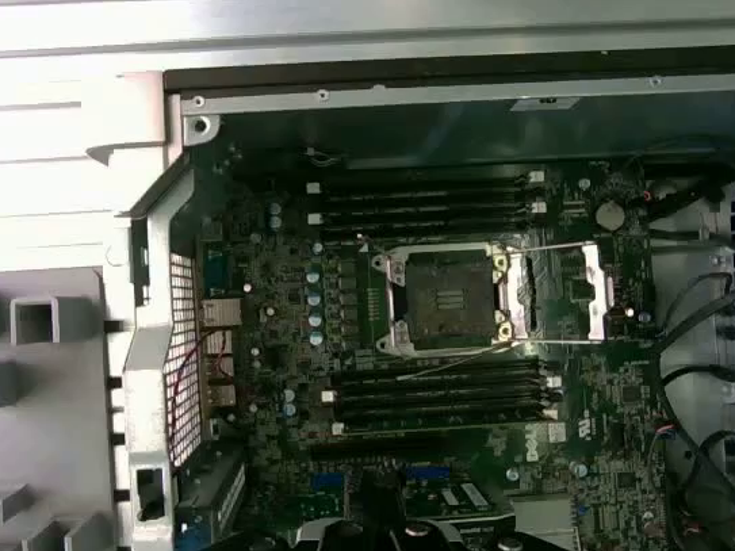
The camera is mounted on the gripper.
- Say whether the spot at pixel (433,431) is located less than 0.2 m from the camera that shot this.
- No.
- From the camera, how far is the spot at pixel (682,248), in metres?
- ~0.398 m.
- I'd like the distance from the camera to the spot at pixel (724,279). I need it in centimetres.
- ~39.5 cm.
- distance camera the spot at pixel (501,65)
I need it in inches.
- ~8.7 in.
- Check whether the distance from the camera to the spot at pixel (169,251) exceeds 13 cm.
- Yes.
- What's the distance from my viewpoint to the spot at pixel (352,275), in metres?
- ~0.363 m.
